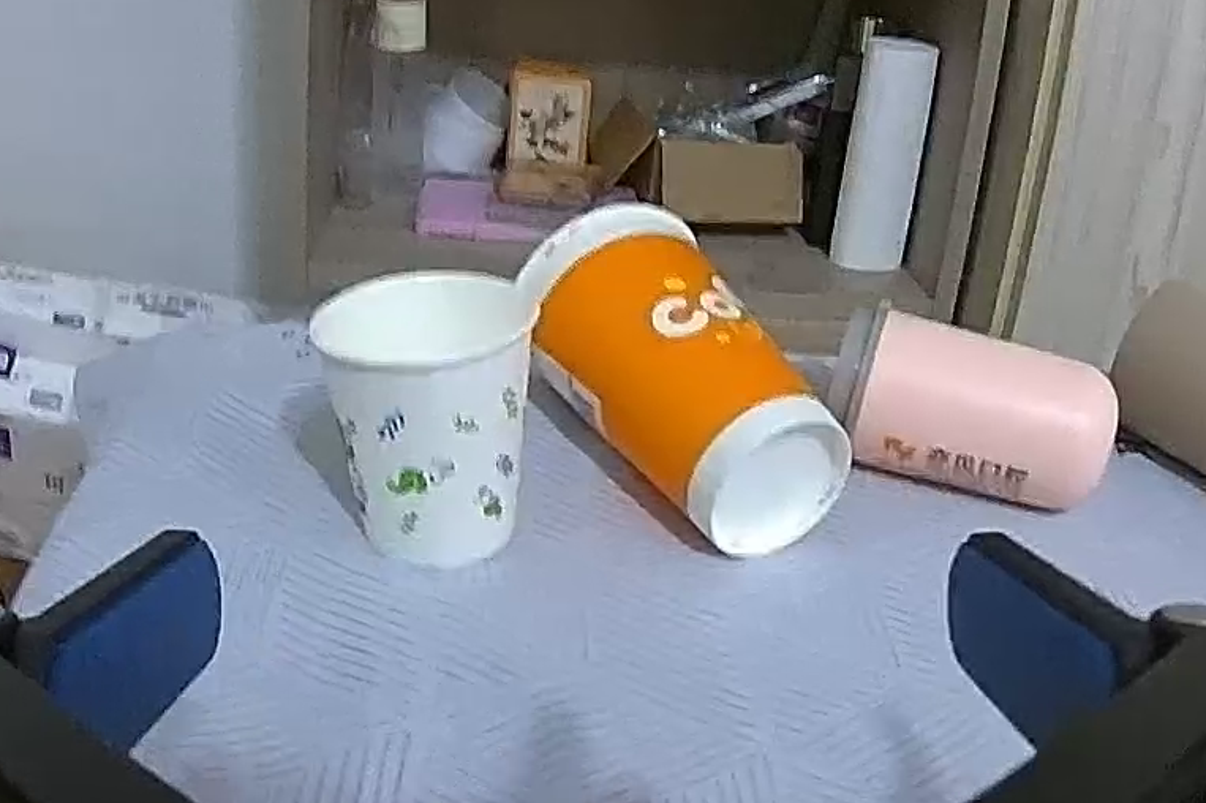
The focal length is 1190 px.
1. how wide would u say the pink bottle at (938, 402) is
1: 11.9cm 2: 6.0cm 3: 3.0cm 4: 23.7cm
2
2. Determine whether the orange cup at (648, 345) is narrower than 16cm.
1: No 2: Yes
2
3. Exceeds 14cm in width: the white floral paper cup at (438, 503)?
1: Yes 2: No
2
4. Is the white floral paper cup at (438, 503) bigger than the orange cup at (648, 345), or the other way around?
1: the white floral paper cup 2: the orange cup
2
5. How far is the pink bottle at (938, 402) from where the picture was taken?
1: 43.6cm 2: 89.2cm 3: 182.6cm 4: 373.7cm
1
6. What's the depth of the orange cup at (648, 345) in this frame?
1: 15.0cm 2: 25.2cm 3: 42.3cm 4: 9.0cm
3
